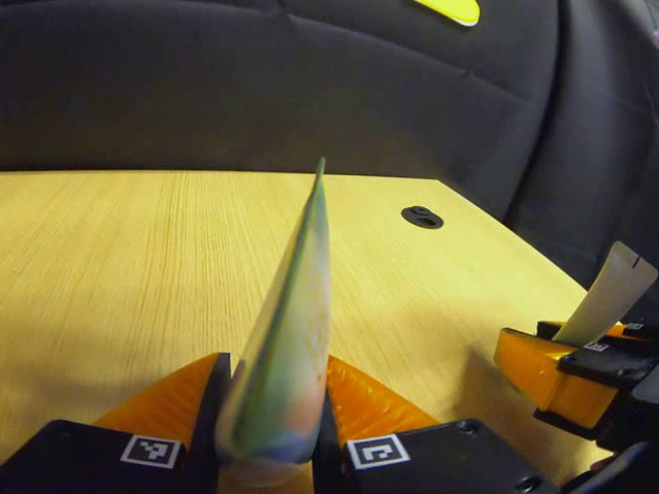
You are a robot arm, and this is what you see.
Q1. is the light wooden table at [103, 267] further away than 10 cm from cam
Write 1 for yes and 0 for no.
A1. 1

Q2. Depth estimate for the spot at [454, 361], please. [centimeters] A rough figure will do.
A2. Approximately 21 cm.

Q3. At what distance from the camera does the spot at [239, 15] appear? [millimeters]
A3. It's 255 mm away.

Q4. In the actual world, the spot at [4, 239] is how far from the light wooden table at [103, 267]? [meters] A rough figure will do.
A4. Close to 0.12 m.

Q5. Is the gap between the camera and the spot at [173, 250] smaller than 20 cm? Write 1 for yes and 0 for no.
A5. 0

